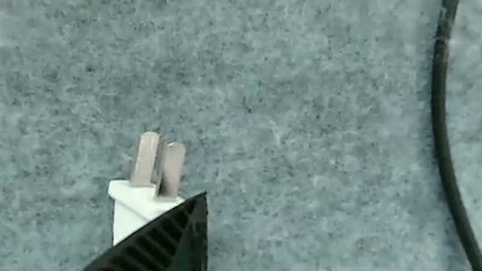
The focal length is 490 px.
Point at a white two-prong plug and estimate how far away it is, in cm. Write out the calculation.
Location: (141, 196)
Endpoints: (108, 187), (178, 190)
Span in the image = √((178 − 108)² + (190 − 187)²) = 70 px
Physical span ≈ 1.8 cm
Distance = focal length × physical span / span in the image = 490 × 1.8 / 70 = 12.6 cm
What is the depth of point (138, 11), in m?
0.14
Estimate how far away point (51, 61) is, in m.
0.14
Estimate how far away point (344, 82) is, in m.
0.13
